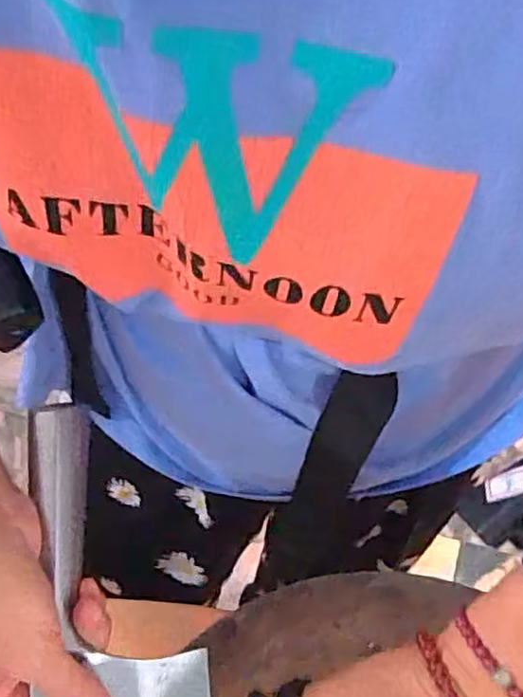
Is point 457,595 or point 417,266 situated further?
point 457,595

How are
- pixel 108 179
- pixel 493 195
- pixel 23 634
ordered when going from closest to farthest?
pixel 493 195
pixel 108 179
pixel 23 634

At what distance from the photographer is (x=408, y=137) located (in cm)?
20.4

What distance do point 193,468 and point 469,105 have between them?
1.019 feet

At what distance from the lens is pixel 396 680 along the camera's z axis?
316 millimetres

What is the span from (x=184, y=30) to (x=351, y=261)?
0.077m

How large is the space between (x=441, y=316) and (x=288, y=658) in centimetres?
27.0

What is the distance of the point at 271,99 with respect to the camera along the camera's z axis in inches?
7.96

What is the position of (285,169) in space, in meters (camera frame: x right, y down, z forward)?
(0.006, -0.046, 0.214)

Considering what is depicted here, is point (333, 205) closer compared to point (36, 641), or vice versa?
point (333, 205)

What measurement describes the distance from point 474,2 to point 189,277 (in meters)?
0.113

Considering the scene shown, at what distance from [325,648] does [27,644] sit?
8.39 inches

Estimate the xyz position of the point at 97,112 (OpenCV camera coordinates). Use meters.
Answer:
(-0.046, -0.062, 0.220)

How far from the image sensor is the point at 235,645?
0.425 metres

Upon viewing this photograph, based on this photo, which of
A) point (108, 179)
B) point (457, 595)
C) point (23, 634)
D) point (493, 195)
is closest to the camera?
point (493, 195)

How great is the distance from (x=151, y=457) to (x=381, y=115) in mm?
311

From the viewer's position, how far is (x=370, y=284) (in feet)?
0.769

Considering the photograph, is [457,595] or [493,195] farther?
[457,595]

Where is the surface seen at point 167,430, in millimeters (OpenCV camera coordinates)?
(-58, 52, 435)

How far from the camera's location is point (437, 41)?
188 millimetres

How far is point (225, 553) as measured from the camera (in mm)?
578

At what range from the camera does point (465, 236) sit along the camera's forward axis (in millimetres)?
219

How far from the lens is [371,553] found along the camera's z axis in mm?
603
